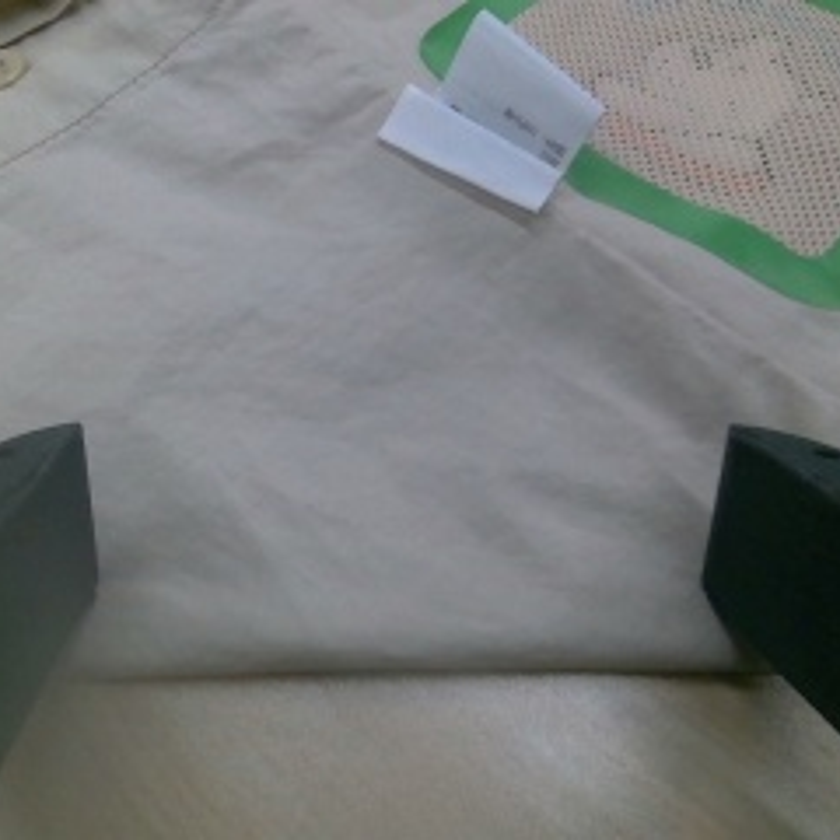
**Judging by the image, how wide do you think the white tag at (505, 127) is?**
about 1.0 inches

